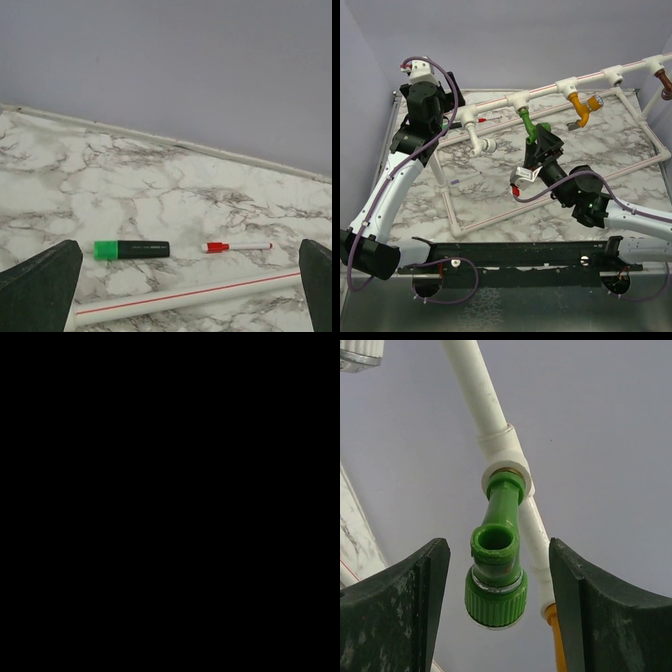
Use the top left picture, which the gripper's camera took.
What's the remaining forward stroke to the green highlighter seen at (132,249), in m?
0.196
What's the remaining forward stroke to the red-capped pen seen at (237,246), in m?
0.225
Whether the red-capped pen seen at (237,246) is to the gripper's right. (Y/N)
Y
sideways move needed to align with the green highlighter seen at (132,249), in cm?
left 9.6
